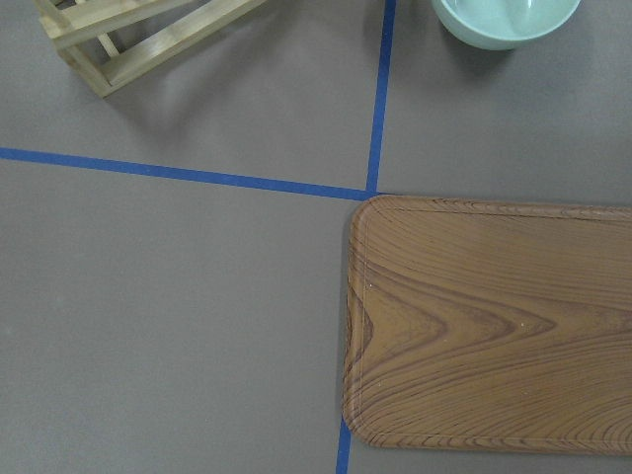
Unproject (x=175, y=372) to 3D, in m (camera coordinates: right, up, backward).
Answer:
(-0.123, -0.116, -0.401)

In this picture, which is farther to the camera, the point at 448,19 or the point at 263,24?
the point at 263,24

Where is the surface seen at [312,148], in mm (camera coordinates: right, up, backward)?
(-4, 84, -425)

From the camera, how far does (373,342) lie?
1.304 feet

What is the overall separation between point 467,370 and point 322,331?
0.426 ft

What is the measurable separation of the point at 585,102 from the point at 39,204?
1.690 ft

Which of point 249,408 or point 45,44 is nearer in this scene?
point 249,408

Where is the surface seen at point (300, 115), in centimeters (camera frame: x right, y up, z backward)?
(-1.5, 11.6, -42.8)

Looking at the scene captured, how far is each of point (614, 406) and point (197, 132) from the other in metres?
0.443

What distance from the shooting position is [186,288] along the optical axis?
0.409 meters

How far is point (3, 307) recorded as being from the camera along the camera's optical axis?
0.403 meters

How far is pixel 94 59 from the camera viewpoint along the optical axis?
42.8 cm

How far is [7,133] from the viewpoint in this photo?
41.9 cm

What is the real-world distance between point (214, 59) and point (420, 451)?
40.0 centimetres

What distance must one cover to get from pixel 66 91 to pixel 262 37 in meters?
0.188

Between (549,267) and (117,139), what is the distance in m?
0.407

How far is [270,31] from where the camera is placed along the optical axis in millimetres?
435

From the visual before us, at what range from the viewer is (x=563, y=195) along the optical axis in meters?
0.425

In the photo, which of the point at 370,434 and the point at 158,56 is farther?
the point at 158,56

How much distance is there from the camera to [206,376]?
401mm

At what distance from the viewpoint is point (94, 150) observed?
16.52 inches
